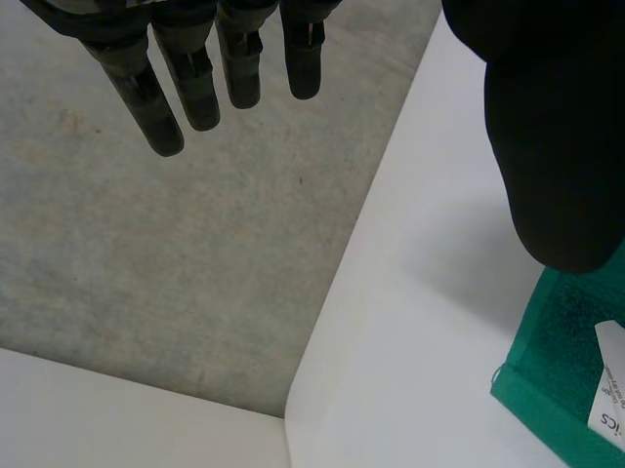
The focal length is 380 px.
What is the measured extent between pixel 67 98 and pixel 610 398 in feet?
1.971

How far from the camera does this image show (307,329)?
1.959ft

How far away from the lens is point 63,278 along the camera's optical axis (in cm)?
52.2

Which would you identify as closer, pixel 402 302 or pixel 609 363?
pixel 609 363

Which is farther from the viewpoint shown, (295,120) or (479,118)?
(295,120)

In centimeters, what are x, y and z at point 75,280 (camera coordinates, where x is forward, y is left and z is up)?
(52.6, 32.9, -6.0)

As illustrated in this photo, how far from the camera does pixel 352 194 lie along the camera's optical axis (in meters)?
0.574

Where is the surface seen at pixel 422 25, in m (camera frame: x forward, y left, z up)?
(0.549, -0.157, 0.306)

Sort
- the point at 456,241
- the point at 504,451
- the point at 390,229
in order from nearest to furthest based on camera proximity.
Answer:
the point at 504,451
the point at 456,241
the point at 390,229

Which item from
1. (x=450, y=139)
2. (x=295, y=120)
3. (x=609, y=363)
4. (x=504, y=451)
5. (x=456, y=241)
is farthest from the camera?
(x=295, y=120)

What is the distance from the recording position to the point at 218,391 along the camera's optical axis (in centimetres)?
58.8

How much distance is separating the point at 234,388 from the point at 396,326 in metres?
0.348

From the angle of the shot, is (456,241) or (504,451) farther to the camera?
(456,241)

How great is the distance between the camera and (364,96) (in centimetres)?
55.2

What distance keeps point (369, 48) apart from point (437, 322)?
41.7cm

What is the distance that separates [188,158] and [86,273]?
214 millimetres

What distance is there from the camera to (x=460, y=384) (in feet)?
0.813

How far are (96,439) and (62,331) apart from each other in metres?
0.178

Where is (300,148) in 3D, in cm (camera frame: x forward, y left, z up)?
(54.9, 1.9, 12.7)

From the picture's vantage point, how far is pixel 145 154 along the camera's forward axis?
0.514 metres

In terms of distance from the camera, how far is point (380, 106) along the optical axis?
559 millimetres

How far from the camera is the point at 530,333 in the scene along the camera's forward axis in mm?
209

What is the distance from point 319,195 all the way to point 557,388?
0.418m
